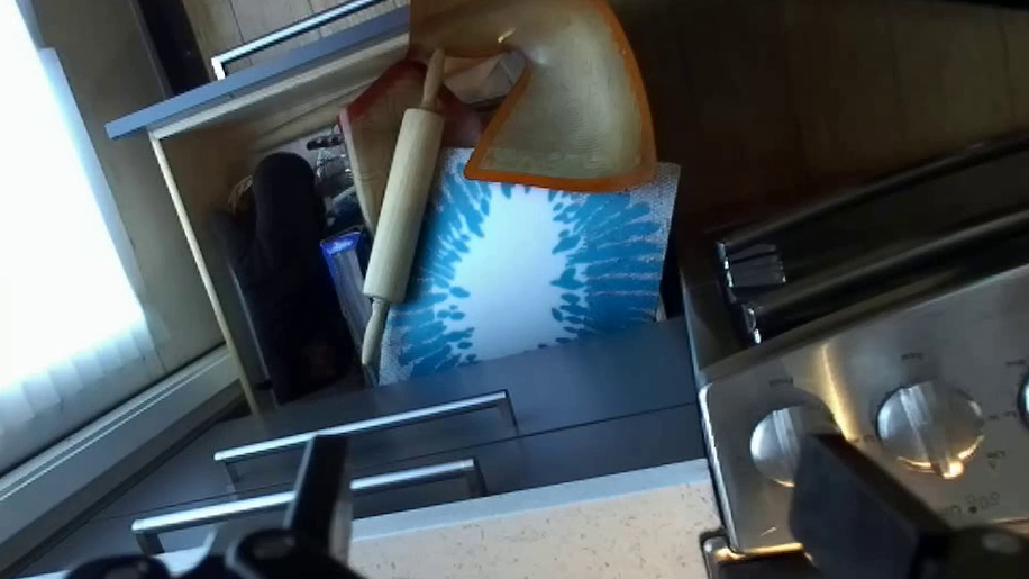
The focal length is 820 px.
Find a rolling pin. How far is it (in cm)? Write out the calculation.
Pixel: (404, 200)
Edges: (364, 372), (441, 50)
Apparent size = sqrt((441 - 364)^2 + (372 - 50)^2) = 331 px
Physical size: about 46.9 cm
Depth = focal length * physical size / apparent size = 820 * 46.9 / 331 = 116.2 cm
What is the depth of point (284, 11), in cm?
143.6
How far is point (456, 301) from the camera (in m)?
1.136
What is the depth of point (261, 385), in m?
1.226
